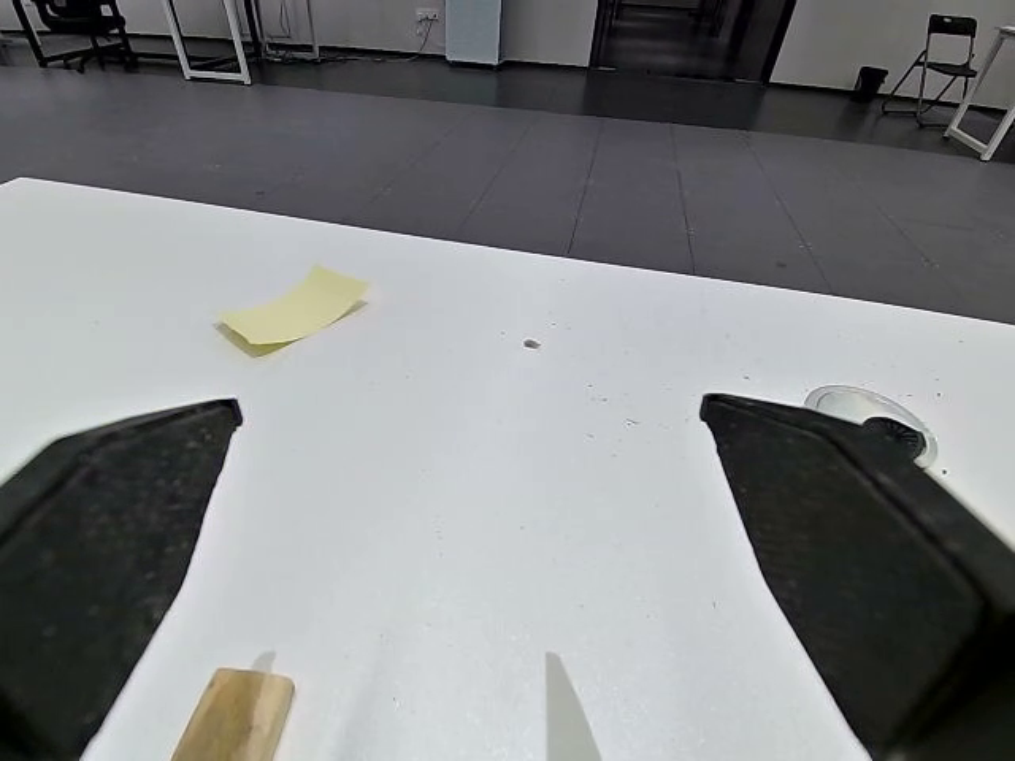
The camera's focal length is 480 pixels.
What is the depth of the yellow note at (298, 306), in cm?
37.2
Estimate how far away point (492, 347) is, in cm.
33.0
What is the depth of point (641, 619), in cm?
19.2
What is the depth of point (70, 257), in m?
0.41
